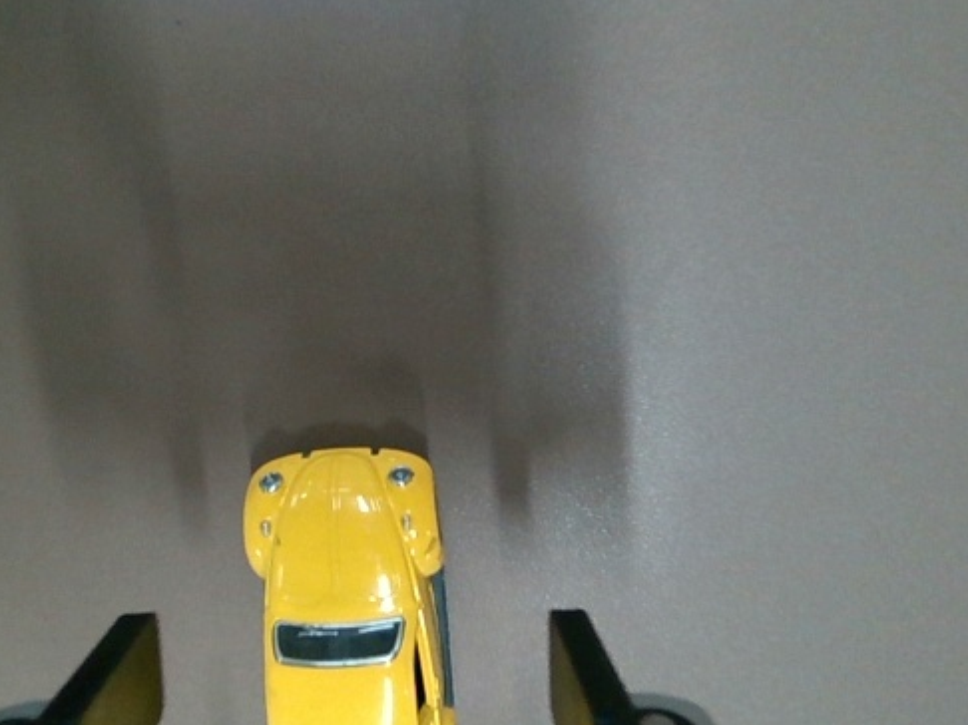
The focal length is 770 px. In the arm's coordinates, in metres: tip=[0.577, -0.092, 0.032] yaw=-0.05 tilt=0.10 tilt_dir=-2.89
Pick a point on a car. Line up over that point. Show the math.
Car: at (349, 642)
Going straight down, the gripper lands at: (356, 630)
Offset right in the picture ~ -0.001 m
Offset up in the picture ~ -0.001 m
Picture right, in the arm's axes = (cos(yaw), sin(yaw)) = (cos(-0.05), sin(-0.05)) = (0.999, -0.050)
Picture up, in the arm's axes = (-sin(yaw), cos(yaw)) = (0.050, 0.999)
Move = offset right * picture right + offset up * picture up = -0.001 * (0.999, -0.050) + (-0.001) * (0.050, 0.999) = (-0.001, -0.001) m
Target = tip + move = (0.577, -0.092) + (-0.001, -0.001) = (0.576, -0.093) m
Distance to move = sqrt((-0.001)**2 + (-0.001)**2) = 0.001 m
Lined up before moving (within 0.02 m)? 0.001 < 0.02, so yes
